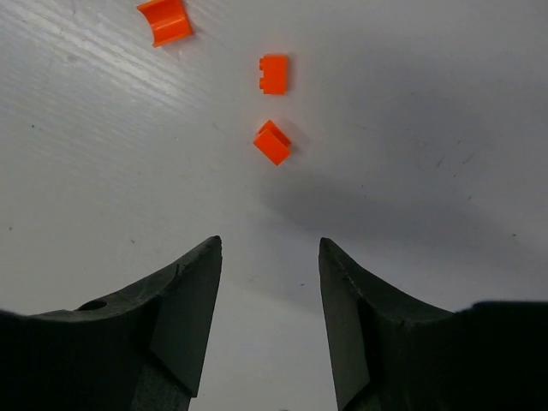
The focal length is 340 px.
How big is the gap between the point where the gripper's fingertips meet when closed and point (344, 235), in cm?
5.9

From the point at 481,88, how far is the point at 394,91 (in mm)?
39

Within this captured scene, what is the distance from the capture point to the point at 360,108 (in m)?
0.156

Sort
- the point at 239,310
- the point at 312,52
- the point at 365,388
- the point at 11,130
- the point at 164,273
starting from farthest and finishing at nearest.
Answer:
the point at 239,310 → the point at 11,130 → the point at 312,52 → the point at 164,273 → the point at 365,388

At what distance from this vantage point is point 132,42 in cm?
14.5

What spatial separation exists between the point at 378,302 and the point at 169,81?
13.1cm

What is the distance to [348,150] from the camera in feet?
0.545

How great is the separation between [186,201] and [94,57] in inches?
3.13

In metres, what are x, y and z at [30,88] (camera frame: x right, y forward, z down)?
(-0.118, 0.157, -0.054)

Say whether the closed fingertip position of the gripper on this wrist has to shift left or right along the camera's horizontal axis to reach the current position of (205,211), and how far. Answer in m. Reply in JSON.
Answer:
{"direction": "left", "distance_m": 0.037}

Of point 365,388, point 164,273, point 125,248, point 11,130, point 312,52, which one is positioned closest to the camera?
point 365,388

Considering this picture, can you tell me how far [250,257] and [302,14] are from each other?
0.130 meters

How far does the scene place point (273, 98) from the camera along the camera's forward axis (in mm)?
155

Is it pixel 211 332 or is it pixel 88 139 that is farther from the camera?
pixel 211 332

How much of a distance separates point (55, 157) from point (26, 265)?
0.286 feet

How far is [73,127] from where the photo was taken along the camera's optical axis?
0.542ft

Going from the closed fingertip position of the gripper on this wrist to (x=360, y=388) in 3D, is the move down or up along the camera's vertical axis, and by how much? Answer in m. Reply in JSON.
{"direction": "down", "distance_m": 0.021}

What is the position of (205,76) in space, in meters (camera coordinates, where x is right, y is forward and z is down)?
(-0.034, 0.151, -0.057)

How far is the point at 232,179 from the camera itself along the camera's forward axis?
0.579ft

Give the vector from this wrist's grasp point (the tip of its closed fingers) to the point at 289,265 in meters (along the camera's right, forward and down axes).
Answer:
(0.011, 0.054, 0.018)

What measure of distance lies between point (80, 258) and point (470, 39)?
9.36 inches

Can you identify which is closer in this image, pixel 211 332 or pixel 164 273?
pixel 164 273

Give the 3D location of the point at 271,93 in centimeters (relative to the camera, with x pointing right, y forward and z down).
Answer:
(-0.4, 14.8, -4.8)

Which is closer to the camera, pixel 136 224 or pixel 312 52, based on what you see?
pixel 312 52

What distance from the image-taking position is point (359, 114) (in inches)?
6.19

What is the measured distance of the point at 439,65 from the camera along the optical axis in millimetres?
145

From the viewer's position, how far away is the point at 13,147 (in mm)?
172
